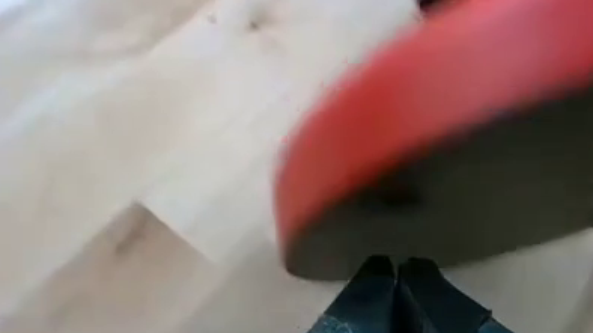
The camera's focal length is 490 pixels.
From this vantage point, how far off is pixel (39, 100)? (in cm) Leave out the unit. 20
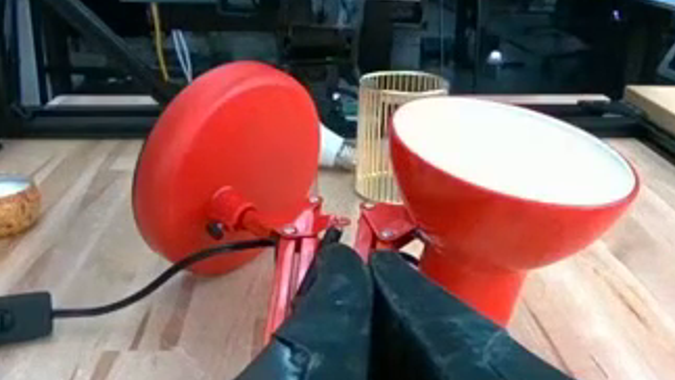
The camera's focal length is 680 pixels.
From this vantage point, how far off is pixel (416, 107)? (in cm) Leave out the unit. 36
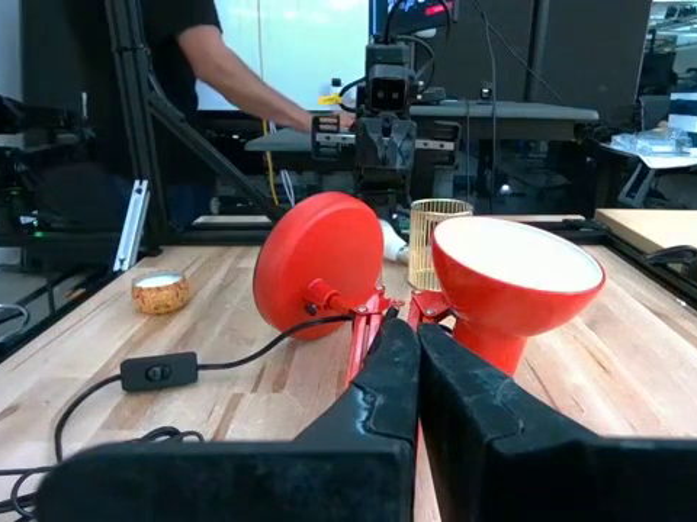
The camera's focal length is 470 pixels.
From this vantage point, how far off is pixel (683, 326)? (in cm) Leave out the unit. 48
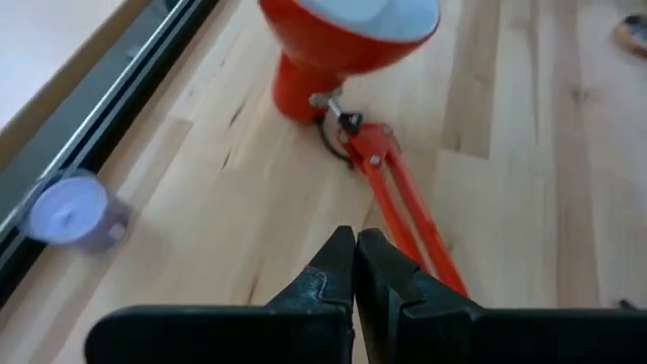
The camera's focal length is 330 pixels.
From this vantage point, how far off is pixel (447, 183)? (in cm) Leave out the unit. 27
